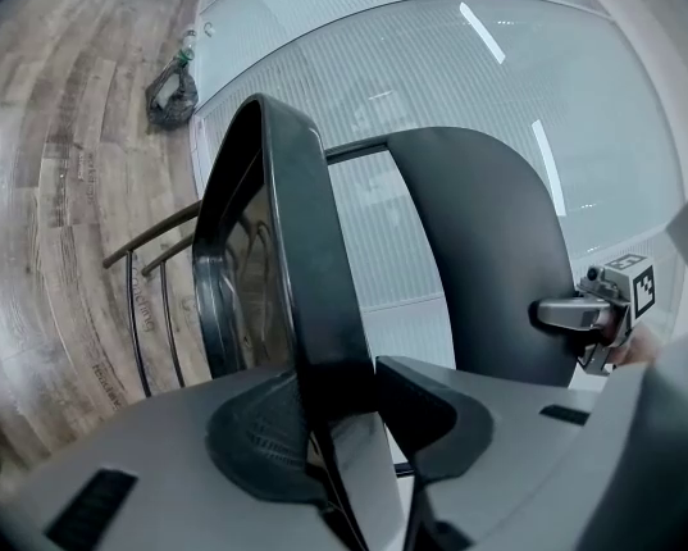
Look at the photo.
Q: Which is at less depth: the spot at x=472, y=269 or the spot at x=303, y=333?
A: spot at x=303, y=333
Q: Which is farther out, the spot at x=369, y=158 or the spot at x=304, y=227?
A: spot at x=369, y=158
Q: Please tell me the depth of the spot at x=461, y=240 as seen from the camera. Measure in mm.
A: 202
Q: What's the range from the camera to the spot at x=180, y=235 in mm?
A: 617
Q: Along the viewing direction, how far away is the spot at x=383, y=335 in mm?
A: 659
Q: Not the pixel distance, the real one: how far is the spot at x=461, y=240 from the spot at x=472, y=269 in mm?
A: 37
